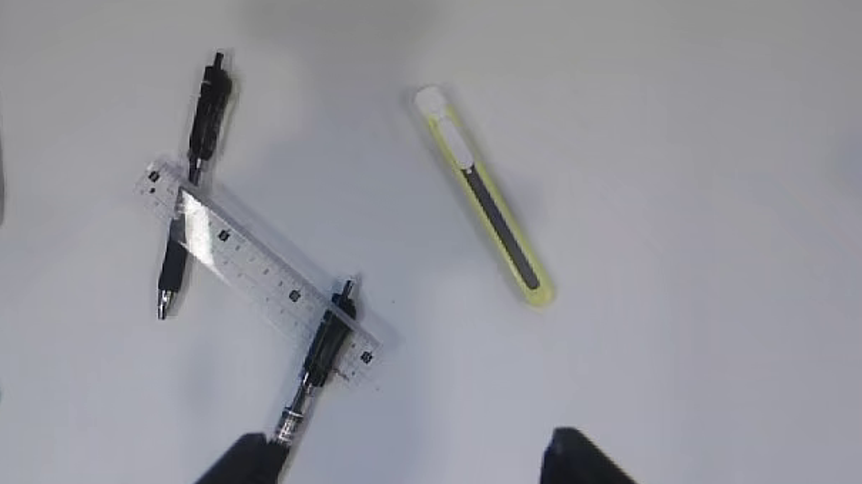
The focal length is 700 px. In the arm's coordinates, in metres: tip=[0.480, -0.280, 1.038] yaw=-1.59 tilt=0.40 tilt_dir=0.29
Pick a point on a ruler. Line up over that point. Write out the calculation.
Ruler: at (264, 278)
Where the gripper would land: (451, 330)
Gap right in the image: about -0.099 m
Gap up in the image: about 0.028 m
Image right, in the arm's axes = (cos(yaw), sin(yaw)) = (cos(-1.59), sin(-1.59)) = (-0.019, -1.000)
Image up, in the arm's axes = (-sin(yaw), cos(yaw)) = (1.000, -0.019)
Move = gap right * image right + gap up * image up = -0.099 * (-0.019, -1.000) + 0.028 * (1.000, -0.019) = (0.030, 0.098) m
New position = tip + move = (0.480, -0.280) + (0.030, 0.098) = (0.510, -0.182) m
Length of the move = sqrt(0.030^2 + 0.098^2) = 0.102 m
Already lined up (within 0.02 m)? 0.102 >= 0.02, so no
